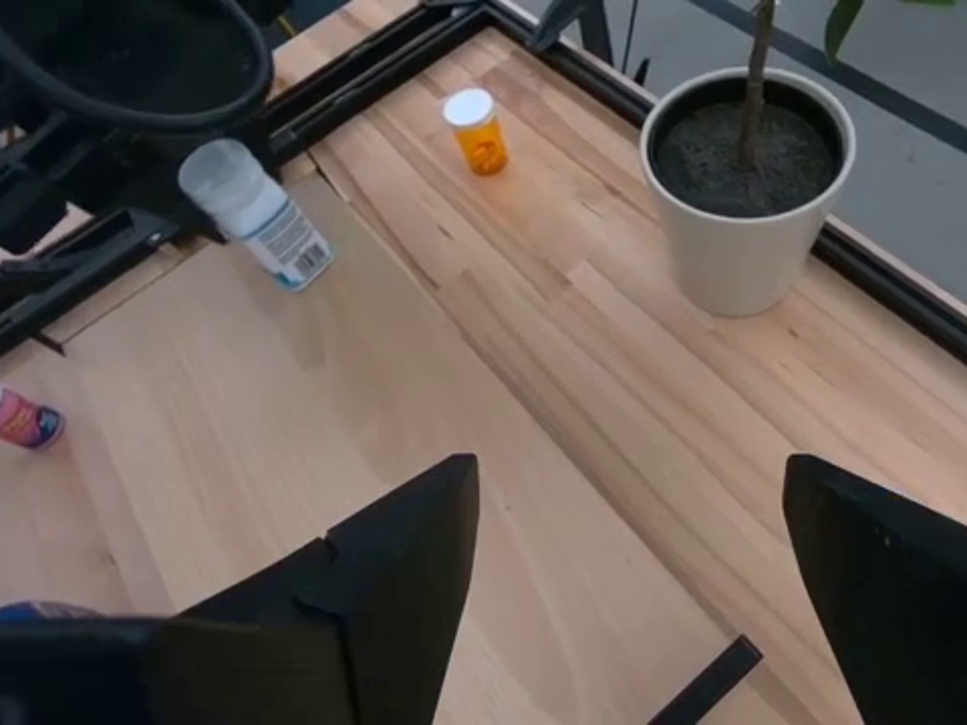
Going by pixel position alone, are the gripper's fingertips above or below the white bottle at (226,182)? below
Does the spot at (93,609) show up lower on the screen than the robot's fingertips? yes
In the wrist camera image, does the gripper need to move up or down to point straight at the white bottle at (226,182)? up
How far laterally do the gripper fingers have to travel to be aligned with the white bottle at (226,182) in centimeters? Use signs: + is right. -19.0
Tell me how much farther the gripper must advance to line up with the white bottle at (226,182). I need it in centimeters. 25.0
